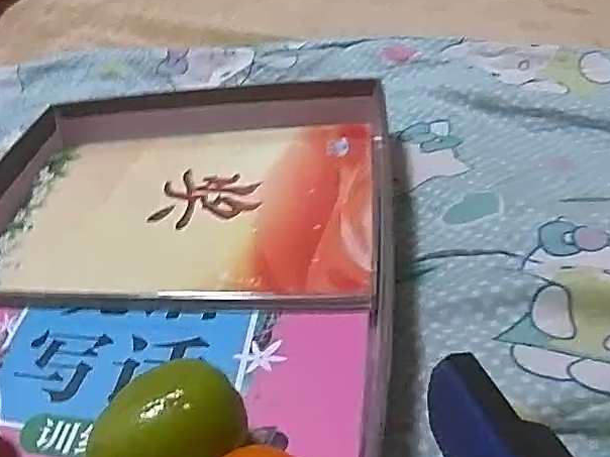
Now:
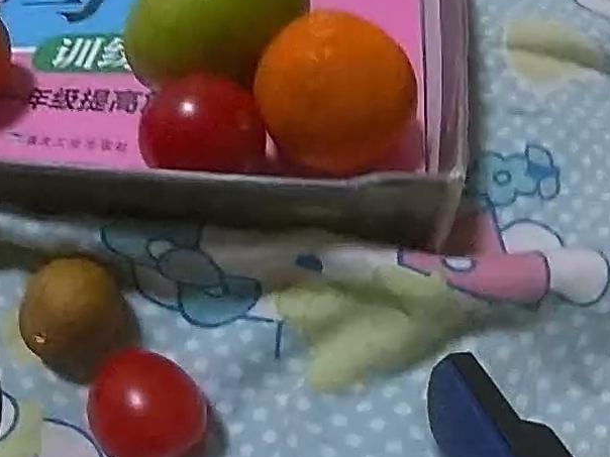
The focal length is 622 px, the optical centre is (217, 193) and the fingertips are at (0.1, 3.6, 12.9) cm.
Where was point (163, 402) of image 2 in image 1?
out of view
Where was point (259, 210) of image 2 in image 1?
out of view
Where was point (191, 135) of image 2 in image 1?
out of view
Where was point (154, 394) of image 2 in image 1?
out of view
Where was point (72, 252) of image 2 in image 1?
out of view
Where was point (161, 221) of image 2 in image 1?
out of view
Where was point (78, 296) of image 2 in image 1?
out of view
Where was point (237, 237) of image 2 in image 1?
out of view
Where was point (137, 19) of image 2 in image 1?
[96, 441]
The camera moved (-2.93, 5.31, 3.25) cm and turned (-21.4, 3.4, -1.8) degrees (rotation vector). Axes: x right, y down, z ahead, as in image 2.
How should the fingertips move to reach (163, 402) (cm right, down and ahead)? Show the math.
Match in image 1: out of view, so can't triangulate
Depth ≈ 12.9 cm
Right of the camera ≈ -1.2 cm
Down from the camera ≈ 4.5 cm
From the fingertips = (right, down, depth) − fingertips = (-1.2, 4.5, 12.9) − (0.1, 3.6, 12.9) = (-1.3, 0.9, 0.0) cm
Between the fingers? yes
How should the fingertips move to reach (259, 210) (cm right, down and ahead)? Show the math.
Match in image 1: out of view, so can't triangulate
Depth ≈ 13.7 cm
Right of the camera = (x − centre x) × depth / focal length = (259 − 217) × 13.7 / 622 = 0.9 cm
Down from the camera = (y − centre y) × depth / focal length = (210 − 193) × 13.7 / 622 = 0.4 cm
From the fingertips = (right, down, depth) − fingertips = (0.9, 0.4, 13.7) − (0.1, 3.6, 12.9) = (0.8, -3.2, 0.8) cm
Between the fingers? no
